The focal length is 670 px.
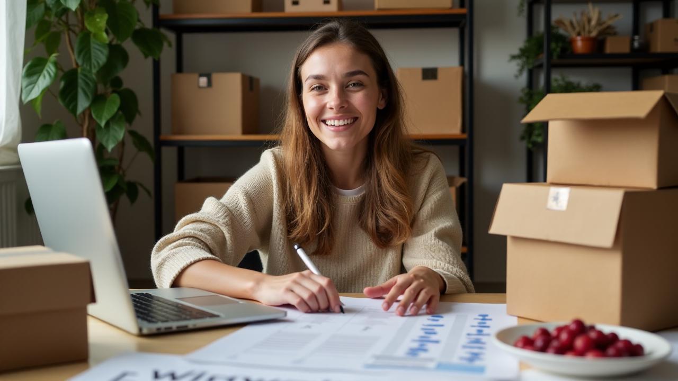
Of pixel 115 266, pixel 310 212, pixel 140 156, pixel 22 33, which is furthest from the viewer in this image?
pixel 140 156

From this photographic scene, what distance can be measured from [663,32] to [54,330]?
2.89 meters

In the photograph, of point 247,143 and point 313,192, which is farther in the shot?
point 247,143

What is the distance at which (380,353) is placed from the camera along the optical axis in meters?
0.81

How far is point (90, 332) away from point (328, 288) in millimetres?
351

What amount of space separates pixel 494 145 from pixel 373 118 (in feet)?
6.08

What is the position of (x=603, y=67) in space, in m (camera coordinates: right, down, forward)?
(1.28, -0.59, 3.25)

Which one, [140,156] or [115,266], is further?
[140,156]

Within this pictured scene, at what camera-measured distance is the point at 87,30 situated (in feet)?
8.42

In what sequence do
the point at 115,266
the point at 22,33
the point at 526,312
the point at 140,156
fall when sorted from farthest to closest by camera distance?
the point at 140,156 > the point at 22,33 > the point at 526,312 > the point at 115,266

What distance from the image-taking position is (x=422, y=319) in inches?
39.6

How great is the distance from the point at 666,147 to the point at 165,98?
276cm

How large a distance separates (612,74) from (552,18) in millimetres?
394

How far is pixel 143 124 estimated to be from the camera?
3307 mm

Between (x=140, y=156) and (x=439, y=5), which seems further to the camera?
(x=140, y=156)

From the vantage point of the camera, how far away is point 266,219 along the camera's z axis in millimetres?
1555

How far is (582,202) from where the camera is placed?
906mm

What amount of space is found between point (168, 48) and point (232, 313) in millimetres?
2582

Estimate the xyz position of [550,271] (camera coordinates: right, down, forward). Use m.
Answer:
(0.30, 0.12, 0.97)

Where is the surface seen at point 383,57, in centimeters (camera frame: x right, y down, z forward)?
(11, -32, 163)

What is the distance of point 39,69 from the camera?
247 cm

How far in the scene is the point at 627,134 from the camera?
949 mm

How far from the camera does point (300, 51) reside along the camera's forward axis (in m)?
1.61
